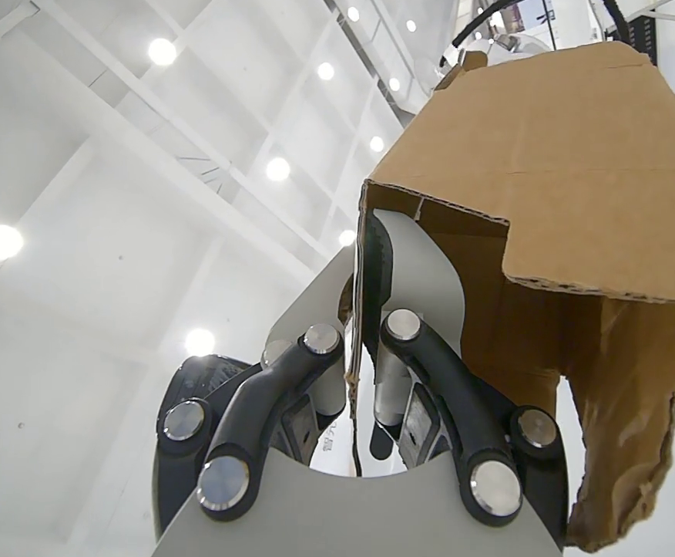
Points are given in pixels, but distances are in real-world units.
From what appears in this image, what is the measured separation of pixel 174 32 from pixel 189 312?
2659 millimetres

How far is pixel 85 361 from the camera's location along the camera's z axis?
321.8 centimetres

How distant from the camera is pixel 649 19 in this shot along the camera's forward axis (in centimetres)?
219.7

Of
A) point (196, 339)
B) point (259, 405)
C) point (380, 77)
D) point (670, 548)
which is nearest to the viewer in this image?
point (259, 405)

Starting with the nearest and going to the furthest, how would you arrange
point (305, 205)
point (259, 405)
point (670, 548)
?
point (259, 405) → point (670, 548) → point (305, 205)

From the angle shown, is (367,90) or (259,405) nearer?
(259,405)

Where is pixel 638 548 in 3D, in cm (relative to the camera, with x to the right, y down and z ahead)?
(23.3, 21.4, 27.5)

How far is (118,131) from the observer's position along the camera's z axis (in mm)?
3107

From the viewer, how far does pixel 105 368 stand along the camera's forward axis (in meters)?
3.303

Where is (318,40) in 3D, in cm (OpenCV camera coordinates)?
(-31.8, -287.2, 426.0)

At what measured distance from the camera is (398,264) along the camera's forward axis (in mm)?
107

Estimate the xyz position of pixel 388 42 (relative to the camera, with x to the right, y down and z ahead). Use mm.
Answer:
(652, -3439, 5073)

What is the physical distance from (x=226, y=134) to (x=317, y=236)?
1.465 meters

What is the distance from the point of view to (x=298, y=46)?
414.1 centimetres

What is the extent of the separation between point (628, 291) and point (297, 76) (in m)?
4.701

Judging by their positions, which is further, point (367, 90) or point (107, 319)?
point (367, 90)

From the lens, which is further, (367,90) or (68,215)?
(367,90)

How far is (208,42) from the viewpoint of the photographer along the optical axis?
11.640 ft

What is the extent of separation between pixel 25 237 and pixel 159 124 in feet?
4.490

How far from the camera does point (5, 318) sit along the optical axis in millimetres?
2892

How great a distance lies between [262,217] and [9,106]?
2.159 meters

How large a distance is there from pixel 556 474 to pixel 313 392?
0.170 feet

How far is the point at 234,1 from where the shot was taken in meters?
3.643
